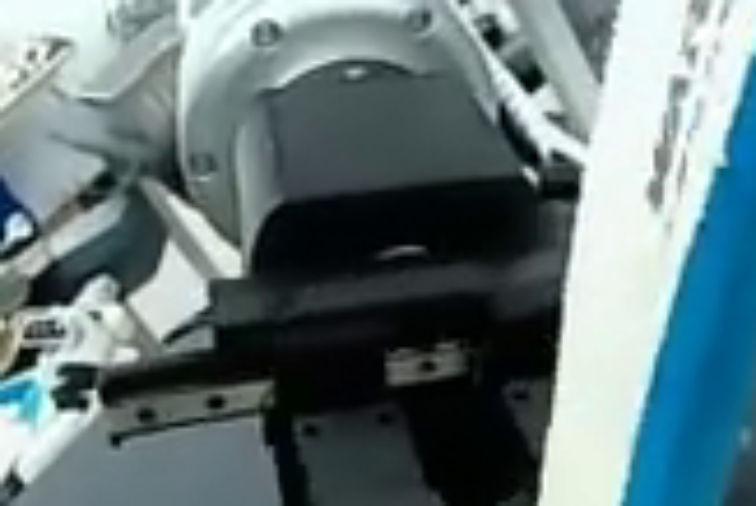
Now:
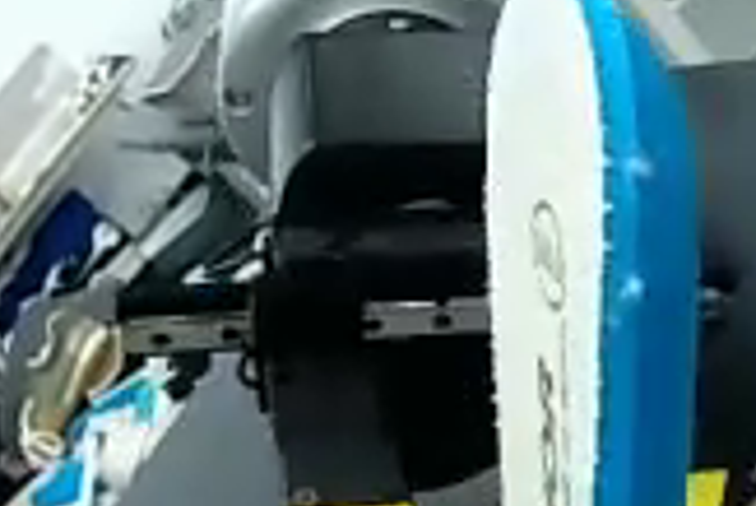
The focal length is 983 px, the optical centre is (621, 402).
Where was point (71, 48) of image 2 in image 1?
[16, 22]
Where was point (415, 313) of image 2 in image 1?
moved
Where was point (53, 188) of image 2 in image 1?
out of view
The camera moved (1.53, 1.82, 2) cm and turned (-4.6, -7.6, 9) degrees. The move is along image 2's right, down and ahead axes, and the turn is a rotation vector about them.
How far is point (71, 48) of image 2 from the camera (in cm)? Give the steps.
Match in image 1: (16, 22)
Lens distortion: too large to triangulate
Depth ≈ 372.4 cm
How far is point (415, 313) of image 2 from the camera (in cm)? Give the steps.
Match in image 1: it moved, so can't triangulate
Depth ≈ 19.8 cm
